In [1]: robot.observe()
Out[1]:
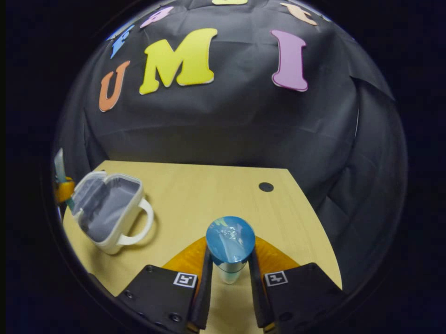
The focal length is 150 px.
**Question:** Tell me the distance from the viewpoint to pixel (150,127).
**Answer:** 63.3cm from the camera.

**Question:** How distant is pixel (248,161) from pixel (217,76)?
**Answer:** About 44.2cm.

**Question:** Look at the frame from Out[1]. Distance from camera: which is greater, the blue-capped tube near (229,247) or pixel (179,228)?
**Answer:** Pixel (179,228).

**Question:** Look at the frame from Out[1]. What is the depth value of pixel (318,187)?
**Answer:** Pixel (318,187) sits about 79.3cm away.

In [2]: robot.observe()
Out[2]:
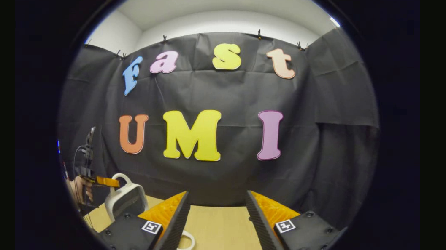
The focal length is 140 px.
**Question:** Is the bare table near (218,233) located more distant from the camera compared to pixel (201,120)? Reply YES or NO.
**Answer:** NO

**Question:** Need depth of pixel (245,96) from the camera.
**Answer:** Somewhere near 82.6cm.

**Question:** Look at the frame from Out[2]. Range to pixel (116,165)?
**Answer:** Its depth is about 83.2cm.

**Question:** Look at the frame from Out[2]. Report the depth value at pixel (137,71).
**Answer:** 91.0cm or so.

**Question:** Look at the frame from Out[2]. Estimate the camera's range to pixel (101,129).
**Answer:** Depth: 87.4cm.

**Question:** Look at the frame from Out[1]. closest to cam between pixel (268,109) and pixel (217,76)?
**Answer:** It looks like pixel (217,76) is nearer.

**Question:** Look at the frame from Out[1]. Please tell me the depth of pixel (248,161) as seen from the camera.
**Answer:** It's 69.7cm away.

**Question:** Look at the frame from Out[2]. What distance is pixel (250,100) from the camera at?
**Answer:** 82.4cm.

